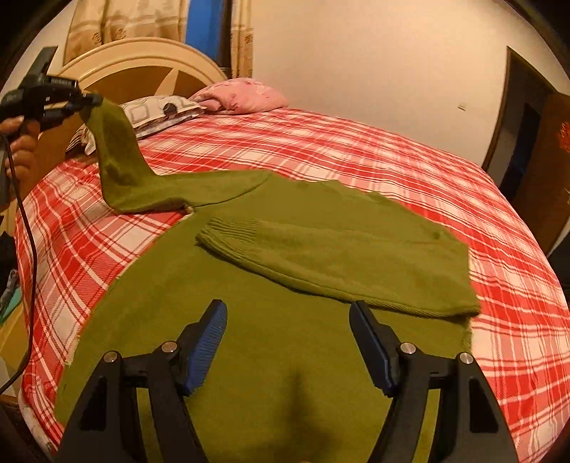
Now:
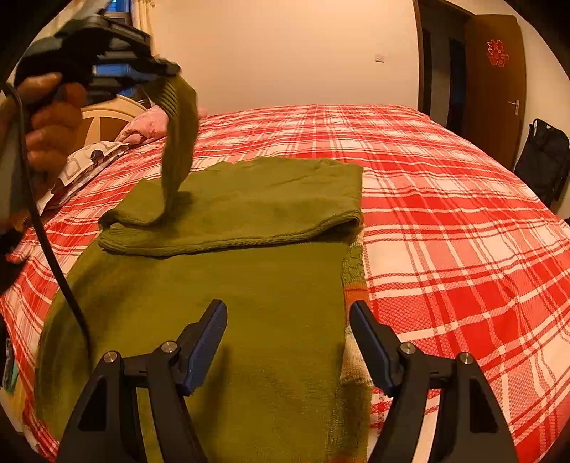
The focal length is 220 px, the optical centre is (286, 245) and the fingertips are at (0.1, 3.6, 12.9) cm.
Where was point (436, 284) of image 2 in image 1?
[501, 370]
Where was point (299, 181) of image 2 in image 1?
[427, 247]
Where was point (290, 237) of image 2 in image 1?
[431, 312]
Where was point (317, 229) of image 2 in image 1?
[452, 312]
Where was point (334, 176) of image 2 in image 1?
[454, 253]
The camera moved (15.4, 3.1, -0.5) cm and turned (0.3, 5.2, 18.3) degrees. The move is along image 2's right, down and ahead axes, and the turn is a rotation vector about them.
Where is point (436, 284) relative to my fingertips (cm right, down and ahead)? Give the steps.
Same point in image 1: (501, 370)
Lens distortion: too large to triangulate
Estimated depth ~ 16.1 cm
Right of the camera ~ 13.3 cm
Down from the camera ~ 3.5 cm
Offset = (right, down, depth) - fingertips = (13.3, 3.5, 16.1) - (0.1, 3.6, 12.9) = (13.2, -0.1, 3.2) cm
Between the fingers? no
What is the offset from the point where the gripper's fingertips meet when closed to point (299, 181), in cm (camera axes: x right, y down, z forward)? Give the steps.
Same point in image 1: (427, 247)
Lens distortion: too large to triangulate
Estimated depth ~ 29.8 cm
Right of the camera ~ 1.7 cm
Down from the camera ~ -8.9 cm
Offset = (right, down, depth) - fingertips = (1.7, -8.9, 29.8) - (0.1, 3.6, 12.9) = (1.6, -12.5, 16.9) cm
Between the fingers? no
